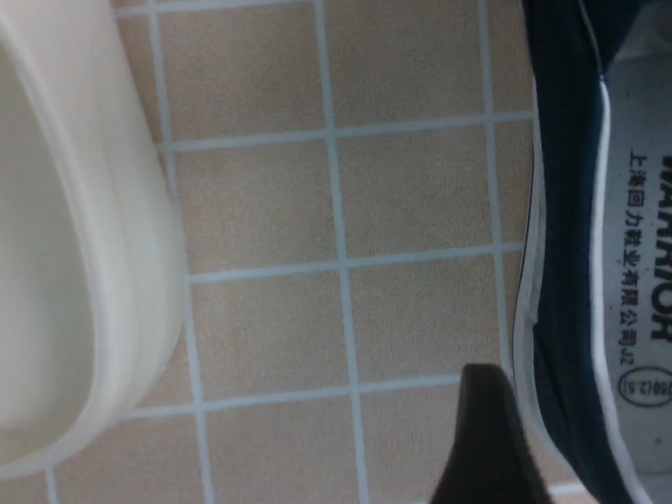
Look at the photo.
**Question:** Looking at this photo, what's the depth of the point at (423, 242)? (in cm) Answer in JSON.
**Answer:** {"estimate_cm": 19.7}

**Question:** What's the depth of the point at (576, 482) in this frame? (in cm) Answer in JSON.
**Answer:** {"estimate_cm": 20.1}

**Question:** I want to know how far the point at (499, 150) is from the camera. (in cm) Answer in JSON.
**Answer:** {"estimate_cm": 19.4}

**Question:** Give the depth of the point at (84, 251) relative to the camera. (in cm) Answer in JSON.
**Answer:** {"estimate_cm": 15.9}

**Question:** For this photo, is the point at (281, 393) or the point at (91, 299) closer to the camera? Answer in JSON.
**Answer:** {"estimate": "point at (91, 299)"}

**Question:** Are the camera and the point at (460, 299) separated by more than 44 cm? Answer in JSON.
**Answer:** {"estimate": false}

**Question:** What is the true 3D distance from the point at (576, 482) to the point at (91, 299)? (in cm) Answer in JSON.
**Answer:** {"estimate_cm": 15.7}

